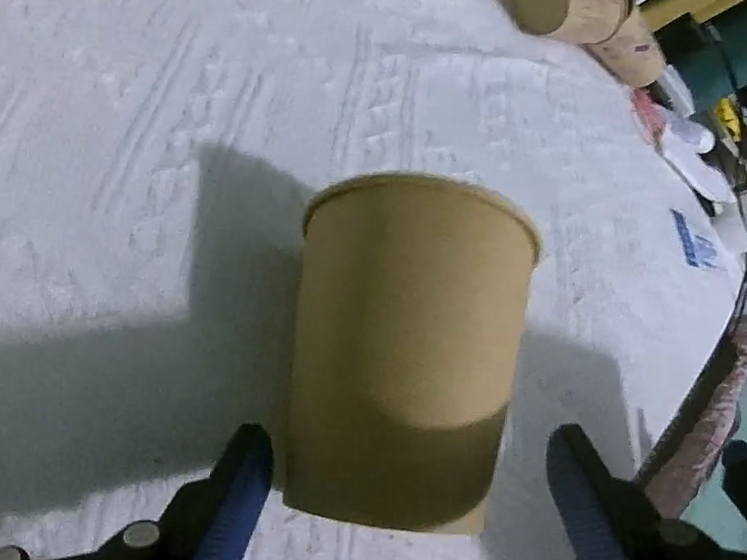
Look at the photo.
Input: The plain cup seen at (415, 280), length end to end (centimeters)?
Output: 8.0 cm
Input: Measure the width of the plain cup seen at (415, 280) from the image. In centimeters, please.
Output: 5.5 cm
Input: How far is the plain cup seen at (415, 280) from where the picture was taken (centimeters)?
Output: 11.1 cm
